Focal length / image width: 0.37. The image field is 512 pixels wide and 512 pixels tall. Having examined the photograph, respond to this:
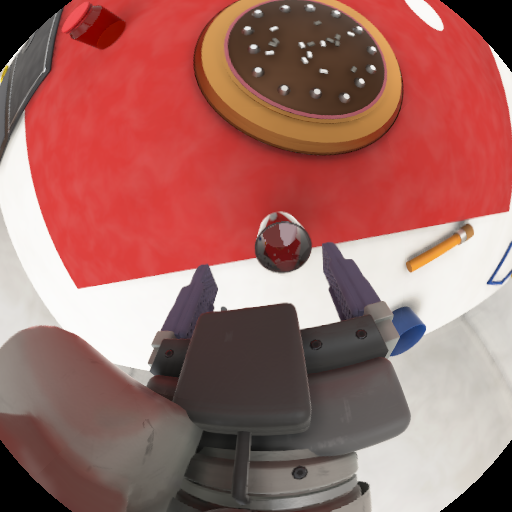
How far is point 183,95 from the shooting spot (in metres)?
0.146

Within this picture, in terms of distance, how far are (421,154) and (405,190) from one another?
6.1 centimetres

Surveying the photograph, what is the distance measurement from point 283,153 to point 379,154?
0.118 metres

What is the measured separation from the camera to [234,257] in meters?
0.243

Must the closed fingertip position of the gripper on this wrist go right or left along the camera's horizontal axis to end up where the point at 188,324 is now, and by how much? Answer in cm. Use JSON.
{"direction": "left", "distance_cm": 4.8}

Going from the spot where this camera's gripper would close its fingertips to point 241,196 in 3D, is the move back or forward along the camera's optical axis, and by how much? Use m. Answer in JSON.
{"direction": "forward", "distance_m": 0.047}

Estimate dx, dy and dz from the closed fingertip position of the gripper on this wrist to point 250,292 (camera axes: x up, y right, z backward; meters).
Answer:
(-0.044, -0.017, -0.121)

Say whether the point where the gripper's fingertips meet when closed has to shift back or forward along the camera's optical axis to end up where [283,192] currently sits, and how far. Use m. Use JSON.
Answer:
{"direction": "forward", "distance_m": 0.043}

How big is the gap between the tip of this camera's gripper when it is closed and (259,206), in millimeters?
84

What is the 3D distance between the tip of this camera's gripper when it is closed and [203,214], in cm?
10.9

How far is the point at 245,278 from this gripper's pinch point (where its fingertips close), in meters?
0.114

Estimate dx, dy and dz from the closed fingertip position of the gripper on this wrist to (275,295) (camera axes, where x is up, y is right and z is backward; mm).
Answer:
(-50, 20, -123)

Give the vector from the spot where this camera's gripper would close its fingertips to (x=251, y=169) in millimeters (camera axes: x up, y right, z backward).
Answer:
(103, -14, -32)

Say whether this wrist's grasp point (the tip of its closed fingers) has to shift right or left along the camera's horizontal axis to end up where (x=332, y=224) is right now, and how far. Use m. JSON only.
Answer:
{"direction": "right", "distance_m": 0.084}

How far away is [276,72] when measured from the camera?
11.4 cm

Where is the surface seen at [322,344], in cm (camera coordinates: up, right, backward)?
(-3.2, 2.4, -6.0)

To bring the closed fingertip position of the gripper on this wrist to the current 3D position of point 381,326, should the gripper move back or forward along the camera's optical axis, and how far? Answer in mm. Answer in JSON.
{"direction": "back", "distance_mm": 90}

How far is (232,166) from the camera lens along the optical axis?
188 millimetres

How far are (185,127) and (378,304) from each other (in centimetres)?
23.2

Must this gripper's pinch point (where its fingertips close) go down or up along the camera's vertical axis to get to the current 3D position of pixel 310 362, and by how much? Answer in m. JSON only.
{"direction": "down", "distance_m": 0.026}
